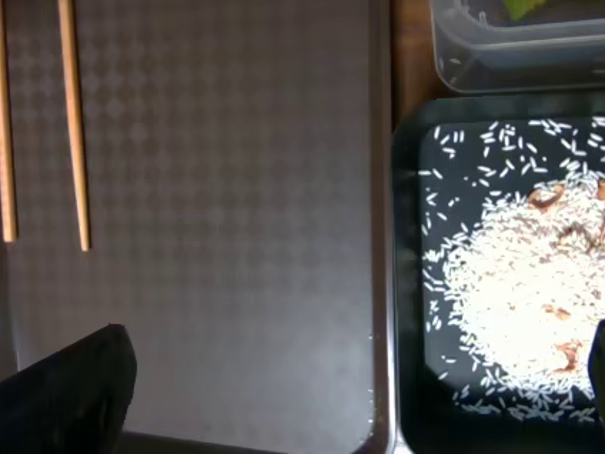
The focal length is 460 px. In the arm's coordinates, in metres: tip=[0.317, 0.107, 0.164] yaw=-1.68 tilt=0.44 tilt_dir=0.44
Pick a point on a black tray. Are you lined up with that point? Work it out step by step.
Black tray: pixel (444, 430)
Where the gripper would land: (426, 239)
Gap right in the picture ~ 0.012 m
Gap up in the picture ~ -0.111 m
Picture right, in the arm's axes = (cos(yaw), sin(yaw)) = (cos(-1.68), sin(-1.68)) = (-0.109, -0.994)
Picture up, in the arm's axes = (-sin(yaw), cos(yaw)) = (0.994, -0.109)
Move = gap right * picture right + gap up * picture up = 0.012 * (-0.109, -0.994) + (-0.111) * (0.994, -0.109) = (-0.112, 0.000) m
New position = tip + move = (0.317, 0.107) + (-0.112, 0.000) = (0.205, 0.107) m
Distance to move = sqrt((-0.112)**2 + 0.000**2) = 0.112 m
Lined up (within 0.02 m)? 0.112 >= 0.02, so no
